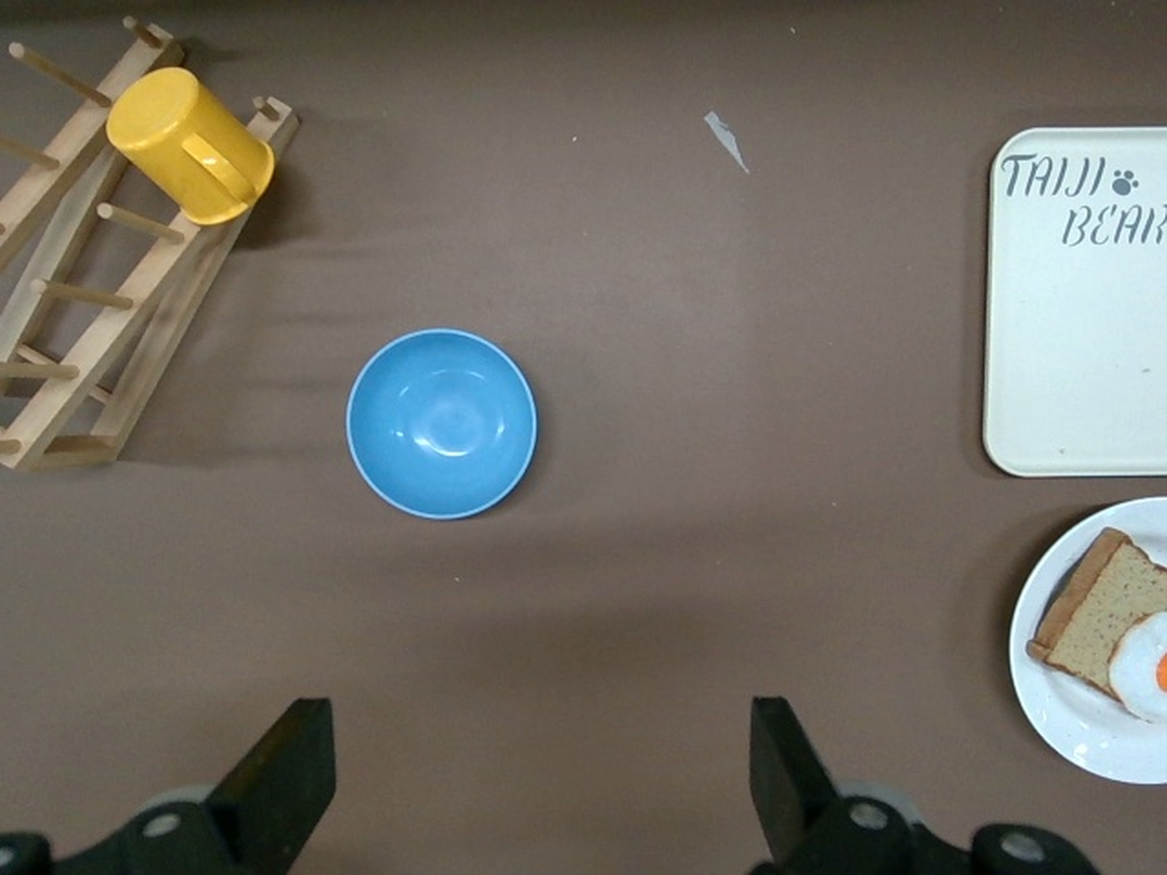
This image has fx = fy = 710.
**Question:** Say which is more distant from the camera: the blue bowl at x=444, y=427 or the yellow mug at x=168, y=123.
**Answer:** the blue bowl

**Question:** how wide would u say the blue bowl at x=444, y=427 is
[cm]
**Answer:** 13.2 cm

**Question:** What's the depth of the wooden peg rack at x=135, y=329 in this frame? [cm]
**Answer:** 48.3 cm

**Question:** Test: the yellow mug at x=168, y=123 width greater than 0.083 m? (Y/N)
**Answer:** N

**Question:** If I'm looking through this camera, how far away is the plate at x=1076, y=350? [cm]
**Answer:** 54.4 cm

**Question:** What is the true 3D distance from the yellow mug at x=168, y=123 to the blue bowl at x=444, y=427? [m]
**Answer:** 0.257 m

